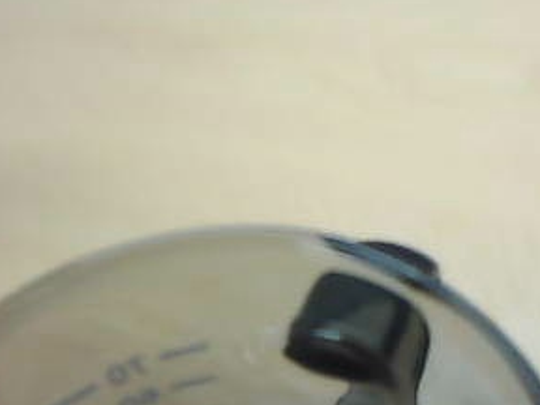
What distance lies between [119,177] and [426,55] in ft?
0.447

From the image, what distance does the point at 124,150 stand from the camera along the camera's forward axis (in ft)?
1.177

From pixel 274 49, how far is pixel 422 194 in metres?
0.133

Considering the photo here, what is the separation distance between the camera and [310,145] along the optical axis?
328 millimetres

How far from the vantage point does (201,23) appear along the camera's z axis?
43.0cm

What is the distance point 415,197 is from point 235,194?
68 mm

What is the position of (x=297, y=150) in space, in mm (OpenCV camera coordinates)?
(10, -20, 327)

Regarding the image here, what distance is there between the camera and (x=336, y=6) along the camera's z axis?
408 millimetres

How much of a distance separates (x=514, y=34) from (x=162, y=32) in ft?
0.584

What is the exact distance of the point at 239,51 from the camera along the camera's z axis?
0.399 m

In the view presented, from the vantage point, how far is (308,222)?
0.294 metres

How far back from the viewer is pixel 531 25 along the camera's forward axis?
0.351 meters

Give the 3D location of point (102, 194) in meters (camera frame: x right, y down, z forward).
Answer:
(-0.065, -0.003, 0.339)

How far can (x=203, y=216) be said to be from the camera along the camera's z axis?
1.024ft

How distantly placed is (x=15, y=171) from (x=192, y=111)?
7.7cm

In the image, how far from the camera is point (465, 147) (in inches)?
11.90

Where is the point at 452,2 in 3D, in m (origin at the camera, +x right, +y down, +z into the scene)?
(0.084, -0.092, 0.383)

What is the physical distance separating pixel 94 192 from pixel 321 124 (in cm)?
9.3
